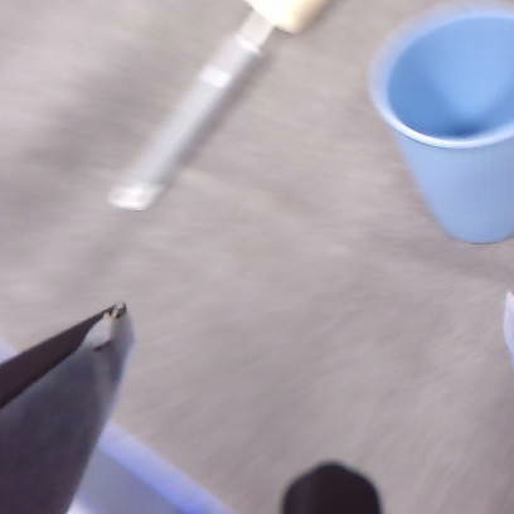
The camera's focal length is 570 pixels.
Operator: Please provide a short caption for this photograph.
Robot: A blue cup and a pale-handled implement with a cream-coloured end rest on a greyish surface, viewed from a gripper's camera.
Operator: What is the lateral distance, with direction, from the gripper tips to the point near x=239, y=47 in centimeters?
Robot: 6.8 left
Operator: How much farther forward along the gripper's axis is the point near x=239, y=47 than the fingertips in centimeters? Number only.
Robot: 37.5
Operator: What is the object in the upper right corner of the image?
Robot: A light blue cup
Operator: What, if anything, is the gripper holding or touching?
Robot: Nothing that can be seen
